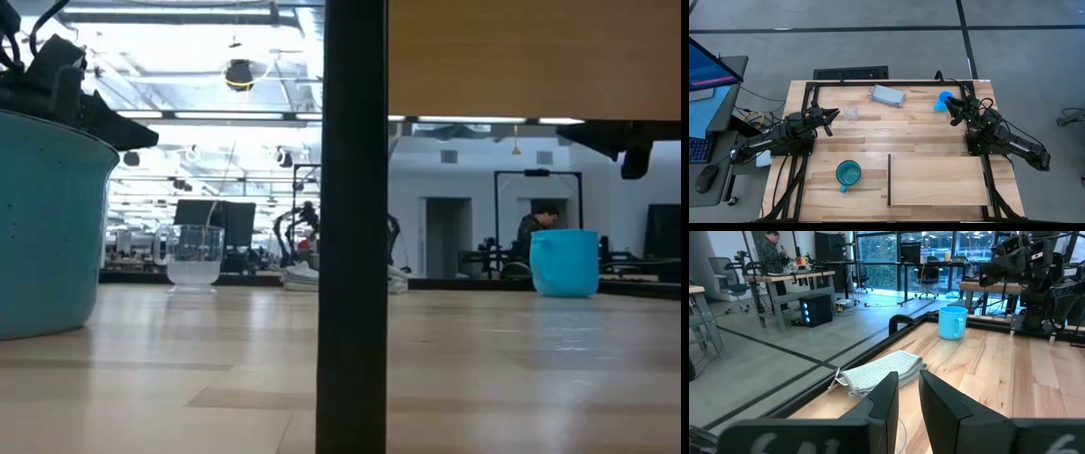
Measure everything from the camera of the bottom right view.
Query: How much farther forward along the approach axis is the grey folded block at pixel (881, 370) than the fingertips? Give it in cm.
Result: Around 29.1 cm to go.
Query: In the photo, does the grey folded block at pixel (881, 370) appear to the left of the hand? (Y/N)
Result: Y
